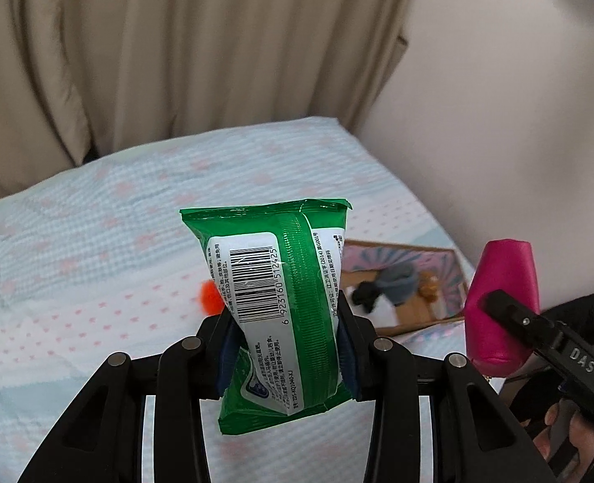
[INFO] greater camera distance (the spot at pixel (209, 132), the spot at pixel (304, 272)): spot at pixel (209, 132)
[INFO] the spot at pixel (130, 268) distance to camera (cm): 43
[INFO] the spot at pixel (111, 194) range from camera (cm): 49
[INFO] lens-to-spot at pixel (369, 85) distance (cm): 84
